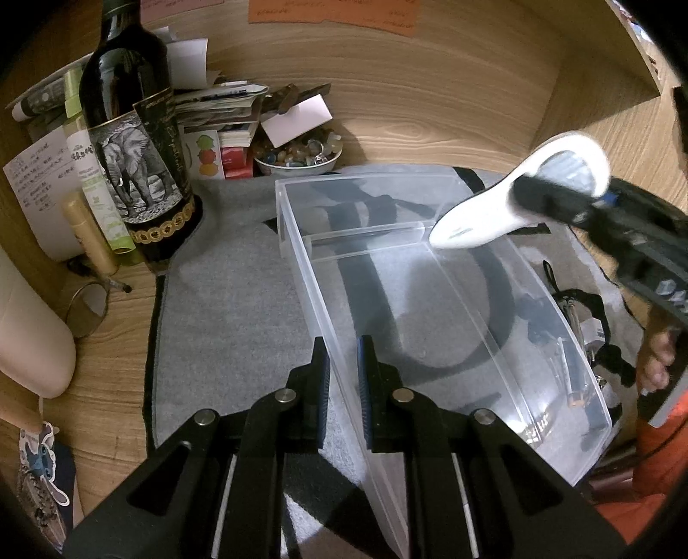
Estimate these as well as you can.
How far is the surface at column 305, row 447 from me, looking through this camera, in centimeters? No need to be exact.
6
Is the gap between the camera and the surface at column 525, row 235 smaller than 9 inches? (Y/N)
N
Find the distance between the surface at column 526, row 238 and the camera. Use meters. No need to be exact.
0.30
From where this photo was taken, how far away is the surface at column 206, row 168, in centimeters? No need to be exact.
22
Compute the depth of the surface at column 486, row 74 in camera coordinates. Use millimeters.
271
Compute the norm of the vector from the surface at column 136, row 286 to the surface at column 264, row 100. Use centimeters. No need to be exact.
23
